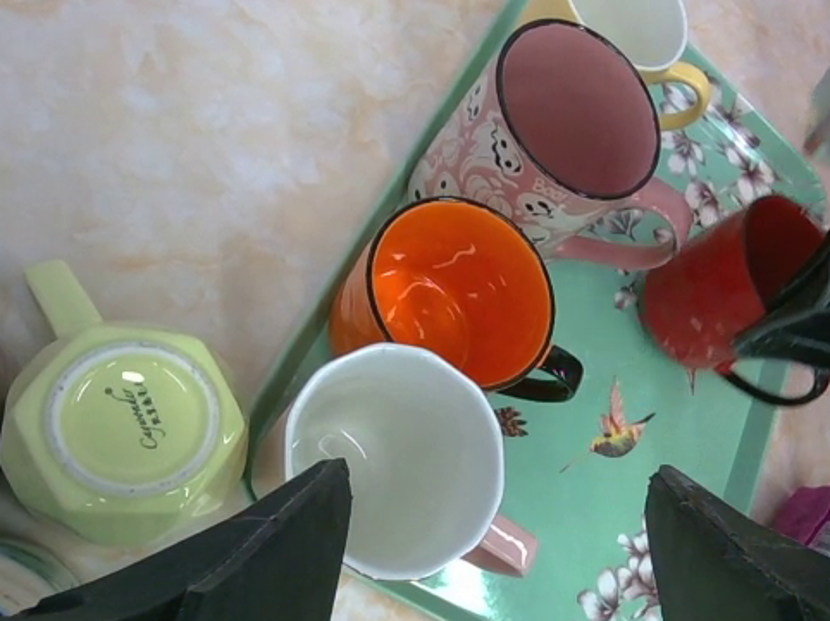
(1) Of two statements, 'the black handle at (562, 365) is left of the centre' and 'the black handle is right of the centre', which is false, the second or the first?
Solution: the first
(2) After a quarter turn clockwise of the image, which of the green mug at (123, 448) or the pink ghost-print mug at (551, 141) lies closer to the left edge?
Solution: the green mug
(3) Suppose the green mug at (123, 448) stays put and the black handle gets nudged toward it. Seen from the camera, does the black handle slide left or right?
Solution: left
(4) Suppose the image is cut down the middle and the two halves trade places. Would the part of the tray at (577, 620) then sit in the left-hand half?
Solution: yes
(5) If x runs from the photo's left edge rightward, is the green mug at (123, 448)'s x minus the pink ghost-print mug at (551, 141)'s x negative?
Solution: yes
